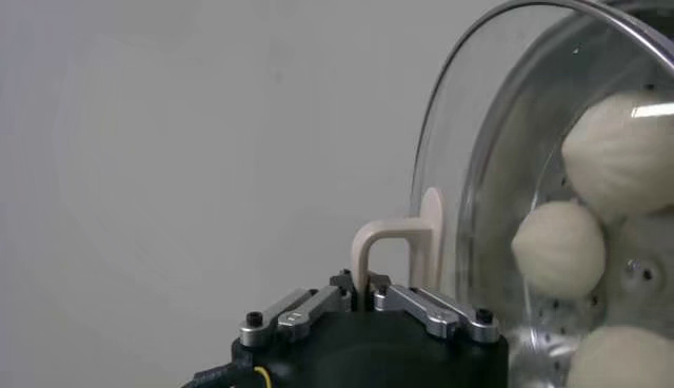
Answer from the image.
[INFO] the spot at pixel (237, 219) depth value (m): 0.541
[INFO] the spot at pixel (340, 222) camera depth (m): 0.530
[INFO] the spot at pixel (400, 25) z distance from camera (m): 0.500
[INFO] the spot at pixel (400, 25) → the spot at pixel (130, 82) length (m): 0.427
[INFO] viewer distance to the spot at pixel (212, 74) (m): 0.528
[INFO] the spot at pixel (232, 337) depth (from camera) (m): 0.558
